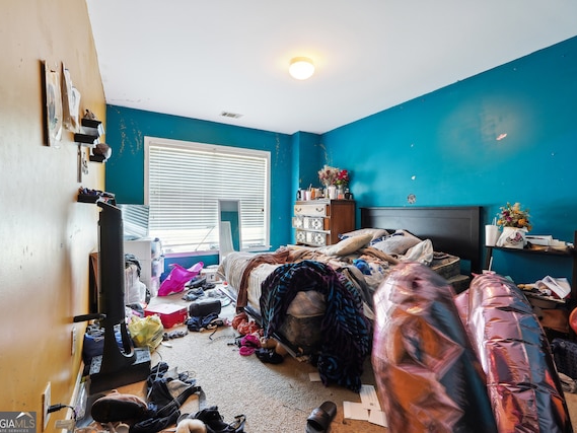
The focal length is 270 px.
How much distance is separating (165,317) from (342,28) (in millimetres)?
3006

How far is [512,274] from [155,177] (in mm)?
4658

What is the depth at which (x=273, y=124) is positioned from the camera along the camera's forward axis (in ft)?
14.8

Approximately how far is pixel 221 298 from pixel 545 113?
3.87 m

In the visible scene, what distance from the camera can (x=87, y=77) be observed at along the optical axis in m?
2.10

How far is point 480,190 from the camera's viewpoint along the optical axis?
8.94 feet

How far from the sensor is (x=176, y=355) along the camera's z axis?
7.01ft

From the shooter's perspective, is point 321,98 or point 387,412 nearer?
point 387,412

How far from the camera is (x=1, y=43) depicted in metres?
0.70

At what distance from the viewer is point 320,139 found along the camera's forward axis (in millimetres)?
5066

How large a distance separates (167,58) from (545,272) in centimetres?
399

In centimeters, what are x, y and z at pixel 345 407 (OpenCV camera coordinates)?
(33, 110, 153)

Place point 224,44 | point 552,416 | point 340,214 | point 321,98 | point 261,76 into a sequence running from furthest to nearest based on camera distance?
point 340,214
point 321,98
point 261,76
point 224,44
point 552,416

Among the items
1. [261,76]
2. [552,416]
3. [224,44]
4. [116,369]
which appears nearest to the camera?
[552,416]

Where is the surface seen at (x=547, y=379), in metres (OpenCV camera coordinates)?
(0.48, 0.31, 0.49)

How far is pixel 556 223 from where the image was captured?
2.21 meters

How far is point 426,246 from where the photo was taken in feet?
9.10

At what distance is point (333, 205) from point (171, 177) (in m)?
2.58

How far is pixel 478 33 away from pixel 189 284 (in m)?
4.21

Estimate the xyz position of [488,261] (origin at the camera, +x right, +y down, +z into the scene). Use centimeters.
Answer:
(187, 42, 244)

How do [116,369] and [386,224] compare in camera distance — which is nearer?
[116,369]

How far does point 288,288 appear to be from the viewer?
180 cm

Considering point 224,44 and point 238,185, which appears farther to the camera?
point 238,185
